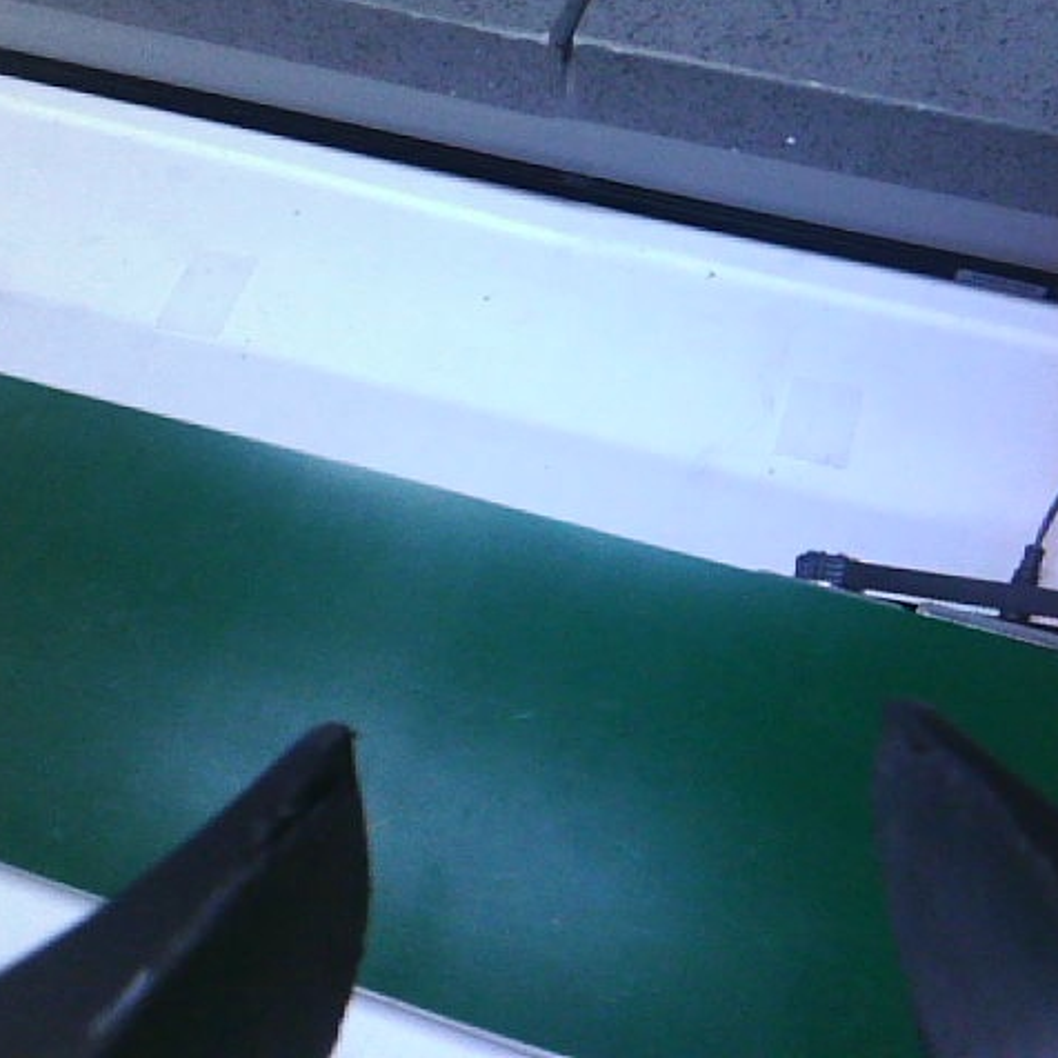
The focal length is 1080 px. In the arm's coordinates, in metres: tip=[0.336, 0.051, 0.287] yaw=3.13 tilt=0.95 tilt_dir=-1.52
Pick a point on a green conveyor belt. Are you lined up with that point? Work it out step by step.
Green conveyor belt: pixel (619, 734)
Going straight down, the gripper lands at: (700, 1046)
Gap right in the picture ≈ -0.018 m
Gap up in the picture ≈ 0.081 m
Picture right, in the arm's axes = (cos(yaw), sin(yaw)) = (cos(3.13), sin(3.13)) = (-1.000, 0.012)
Picture up, in the arm's axes = (-sin(yaw), cos(yaw)) = (-0.012, -1.000)
Move = gap right × picture right + gap up × picture up = -0.018 × (-1.000, 0.012) + 0.081 × (-0.012, -1.000) = (0.017, -0.081) m
Target = tip + move = (0.336, 0.051) + (0.017, -0.081) = (0.353, -0.030) m
Distance to move = √(0.017² + (-0.081)²) = 0.083 m
Lined up (within 0.02 m)? 0.083 ≥ 0.02, so no
